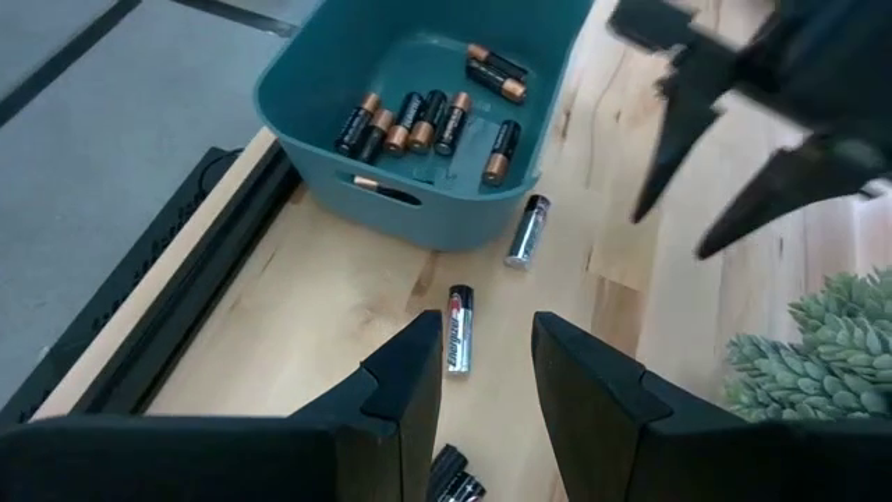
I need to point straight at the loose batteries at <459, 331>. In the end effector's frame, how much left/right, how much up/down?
0.006 meters left, then 0.064 meters down.
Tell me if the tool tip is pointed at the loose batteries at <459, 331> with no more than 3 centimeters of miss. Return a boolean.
false
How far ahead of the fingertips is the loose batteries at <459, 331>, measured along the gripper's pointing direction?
0.115 meters forward.
